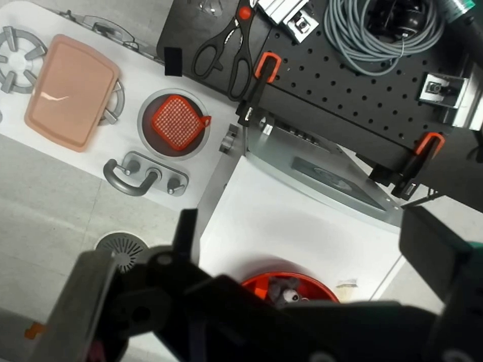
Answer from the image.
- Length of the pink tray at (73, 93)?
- That's around 23.0 cm.
